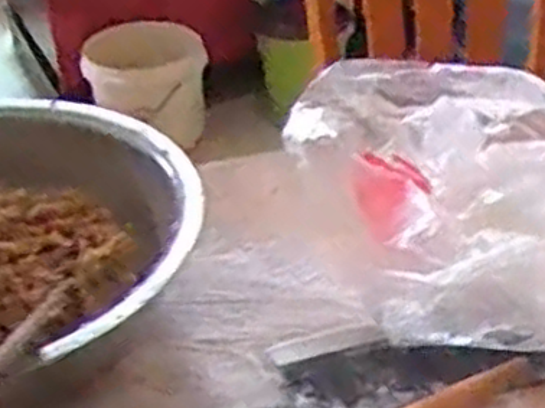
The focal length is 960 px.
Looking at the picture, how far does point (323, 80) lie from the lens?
70.4cm

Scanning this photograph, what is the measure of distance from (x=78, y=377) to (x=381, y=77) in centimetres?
30.4

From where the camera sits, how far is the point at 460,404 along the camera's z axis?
1.683 ft

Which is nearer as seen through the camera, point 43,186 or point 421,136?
point 43,186

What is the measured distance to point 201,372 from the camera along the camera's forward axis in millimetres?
563

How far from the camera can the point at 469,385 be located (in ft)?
1.72

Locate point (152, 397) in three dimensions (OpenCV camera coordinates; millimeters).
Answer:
(-71, 113, 561)

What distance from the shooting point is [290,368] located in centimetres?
54.3

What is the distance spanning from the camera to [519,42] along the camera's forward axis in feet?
5.09

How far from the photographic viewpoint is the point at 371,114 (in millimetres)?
697

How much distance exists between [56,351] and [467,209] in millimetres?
273

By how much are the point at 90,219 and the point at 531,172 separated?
0.29 metres

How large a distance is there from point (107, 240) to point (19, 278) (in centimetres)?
5.7

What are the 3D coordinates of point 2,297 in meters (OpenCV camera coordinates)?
(-0.163, 0.057, 0.589)

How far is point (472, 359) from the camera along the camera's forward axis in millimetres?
528

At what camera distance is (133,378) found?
56.6 centimetres

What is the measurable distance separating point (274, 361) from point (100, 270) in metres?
0.13

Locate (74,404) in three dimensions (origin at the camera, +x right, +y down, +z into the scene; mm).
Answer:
(-115, 117, 559)

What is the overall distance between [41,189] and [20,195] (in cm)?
1.5
